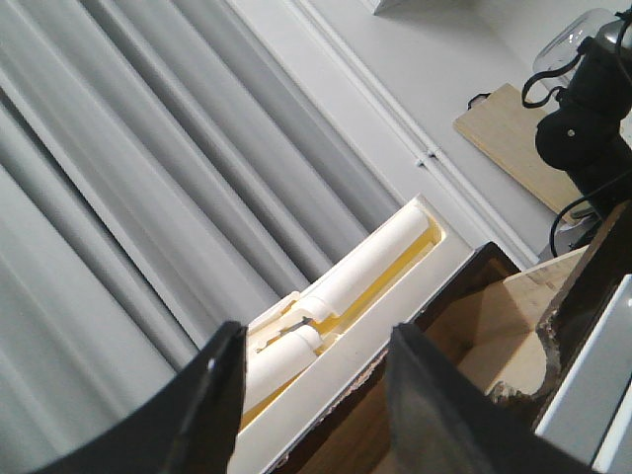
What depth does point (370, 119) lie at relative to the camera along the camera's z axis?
115.4 centimetres

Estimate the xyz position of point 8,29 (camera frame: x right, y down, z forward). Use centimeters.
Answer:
(-58.8, -35.9, 93.6)

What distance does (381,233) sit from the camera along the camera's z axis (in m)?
0.422

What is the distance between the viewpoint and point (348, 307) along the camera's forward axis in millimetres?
372

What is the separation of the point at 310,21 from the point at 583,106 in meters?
0.880

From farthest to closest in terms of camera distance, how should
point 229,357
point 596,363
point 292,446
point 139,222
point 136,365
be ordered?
point 139,222 → point 136,365 → point 292,446 → point 596,363 → point 229,357

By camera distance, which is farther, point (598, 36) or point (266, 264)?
point (266, 264)

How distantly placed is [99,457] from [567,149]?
0.486 meters

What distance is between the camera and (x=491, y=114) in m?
1.309

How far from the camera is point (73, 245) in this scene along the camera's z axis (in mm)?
839

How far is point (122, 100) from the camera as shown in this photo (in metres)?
0.973

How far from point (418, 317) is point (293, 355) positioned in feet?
0.339

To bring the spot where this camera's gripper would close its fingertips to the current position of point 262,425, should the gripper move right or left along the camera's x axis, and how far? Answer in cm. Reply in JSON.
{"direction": "left", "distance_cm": 3.4}

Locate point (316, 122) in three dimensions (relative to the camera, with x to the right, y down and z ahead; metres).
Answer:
(0.000, -0.215, 1.107)

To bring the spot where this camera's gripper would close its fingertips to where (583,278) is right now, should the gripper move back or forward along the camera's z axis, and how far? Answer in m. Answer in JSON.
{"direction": "forward", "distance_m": 0.159}

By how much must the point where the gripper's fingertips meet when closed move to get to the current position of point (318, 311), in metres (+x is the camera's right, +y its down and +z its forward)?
(0.002, 0.038, 0.249)

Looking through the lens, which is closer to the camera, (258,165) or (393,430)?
(393,430)

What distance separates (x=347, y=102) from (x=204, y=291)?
55.4cm

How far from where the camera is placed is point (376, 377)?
34.4 cm

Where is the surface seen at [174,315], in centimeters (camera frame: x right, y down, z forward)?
(-24.3, 16.8, 83.3)

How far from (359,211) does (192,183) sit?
366 mm

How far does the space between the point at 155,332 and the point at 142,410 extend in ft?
2.616

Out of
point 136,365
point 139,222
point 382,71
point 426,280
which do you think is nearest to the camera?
point 426,280

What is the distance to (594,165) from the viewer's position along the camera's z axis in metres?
0.457

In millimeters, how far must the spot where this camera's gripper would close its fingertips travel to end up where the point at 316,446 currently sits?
228

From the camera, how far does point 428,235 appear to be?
1.403ft

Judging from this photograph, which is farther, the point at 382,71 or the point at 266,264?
the point at 382,71
